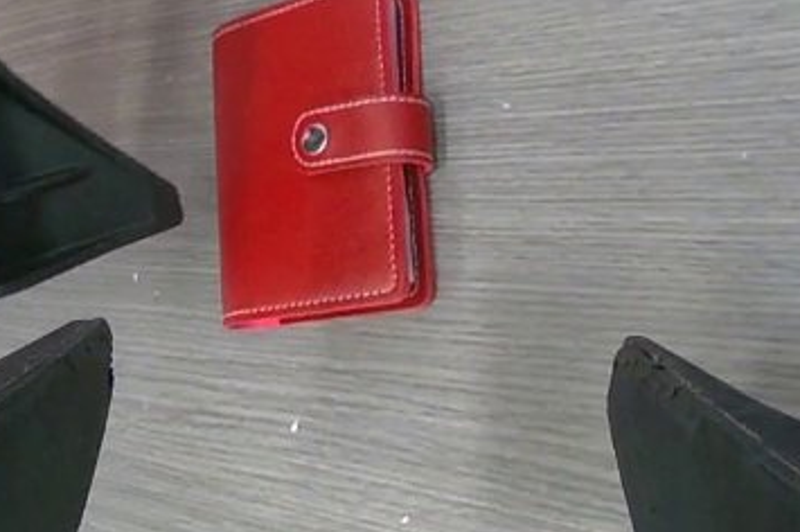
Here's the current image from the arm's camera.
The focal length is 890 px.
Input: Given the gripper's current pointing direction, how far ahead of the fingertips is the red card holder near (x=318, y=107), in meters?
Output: ~0.127 metres.
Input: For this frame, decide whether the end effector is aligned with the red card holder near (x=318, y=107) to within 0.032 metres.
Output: No.
